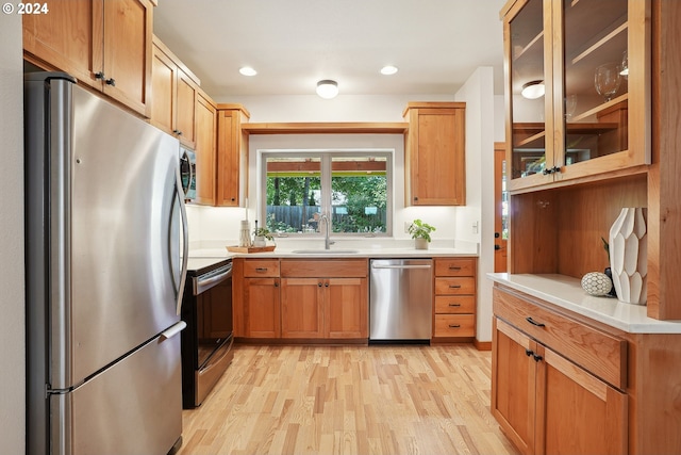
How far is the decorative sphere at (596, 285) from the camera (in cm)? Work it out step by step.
Opposite edges: (580, 283), (612, 283)
True size ≈ 12.7 cm
Size in pixels = 612 − 580 = 32 px
Focal length ≈ 350 px
Depth = focal length × true size / size in pixels = 350 × 12.7 / 32 = 138.9 cm
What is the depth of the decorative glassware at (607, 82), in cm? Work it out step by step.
Opposite edges: (607, 63), (607, 101)
True size ≈ 14.4 cm
Size in pixels = 101 − 63 = 38 px
Depth = focal length × true size / size in pixels = 350 × 14.4 / 38 = 132.6 cm
